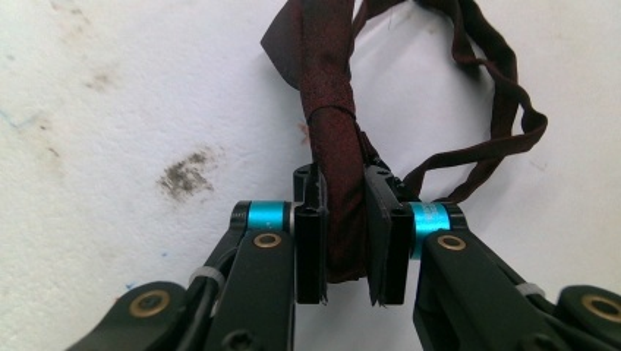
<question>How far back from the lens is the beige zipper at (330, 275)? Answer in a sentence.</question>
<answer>I don't see a beige zipper.</answer>
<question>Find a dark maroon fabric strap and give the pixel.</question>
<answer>(333, 146)</answer>
